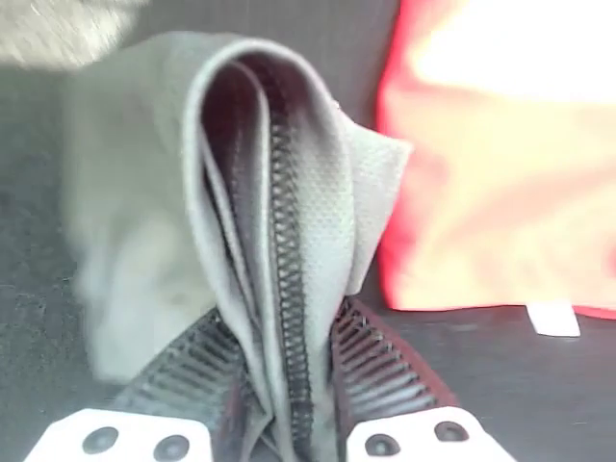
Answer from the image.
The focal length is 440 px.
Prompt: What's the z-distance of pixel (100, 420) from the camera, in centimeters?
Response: 8.8 cm

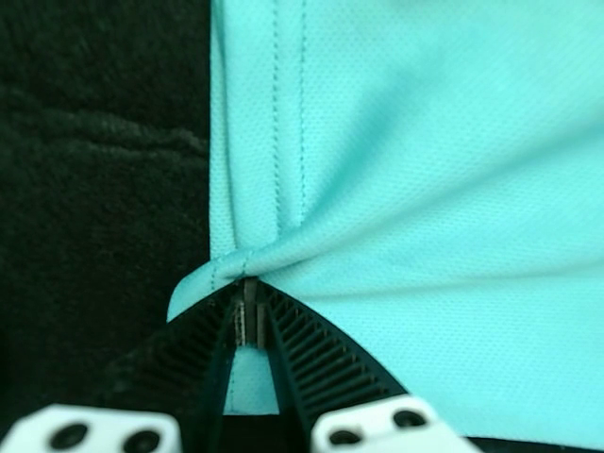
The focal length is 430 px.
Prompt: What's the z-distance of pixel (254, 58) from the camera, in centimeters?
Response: 12.1 cm

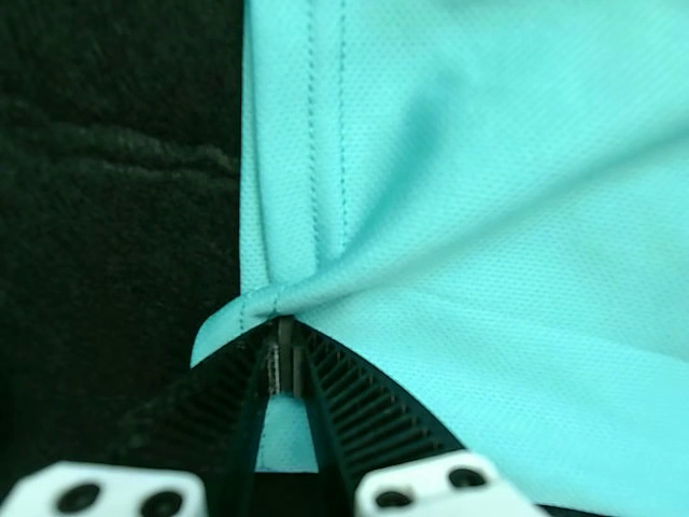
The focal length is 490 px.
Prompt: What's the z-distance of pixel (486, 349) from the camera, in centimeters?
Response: 14.4 cm

